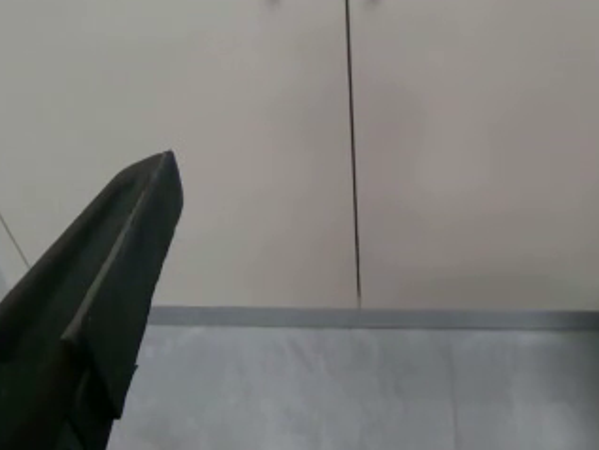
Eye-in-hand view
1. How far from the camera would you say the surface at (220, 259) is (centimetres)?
73.1
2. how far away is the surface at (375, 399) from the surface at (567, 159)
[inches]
15.6
